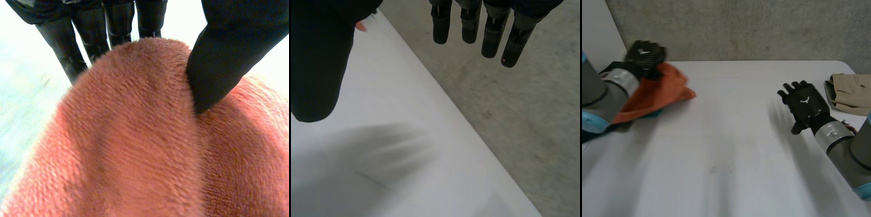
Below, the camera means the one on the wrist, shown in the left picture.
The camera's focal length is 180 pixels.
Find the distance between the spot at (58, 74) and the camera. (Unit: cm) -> 50.9 cm
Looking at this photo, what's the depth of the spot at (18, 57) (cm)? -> 47.9 cm
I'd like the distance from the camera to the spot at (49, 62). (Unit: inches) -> 19.8 in
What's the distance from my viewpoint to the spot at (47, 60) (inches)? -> 19.7 in
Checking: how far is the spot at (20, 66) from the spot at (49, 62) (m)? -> 0.071 m
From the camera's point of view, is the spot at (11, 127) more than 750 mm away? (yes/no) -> no
